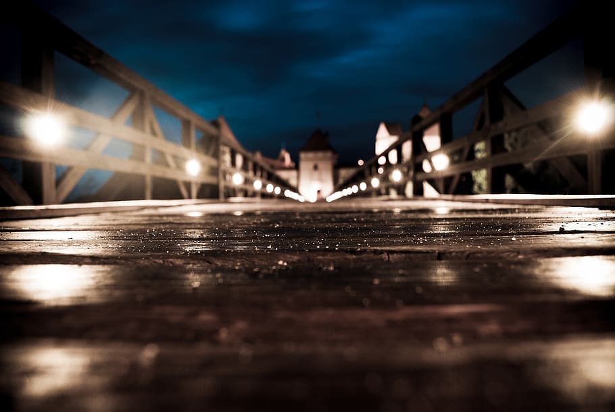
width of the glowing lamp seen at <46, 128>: 0.20 m.
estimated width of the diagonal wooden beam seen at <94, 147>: 0.10 m.
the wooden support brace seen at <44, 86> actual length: 1.11 m.
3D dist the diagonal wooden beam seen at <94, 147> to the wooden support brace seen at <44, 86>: 0.60 m.
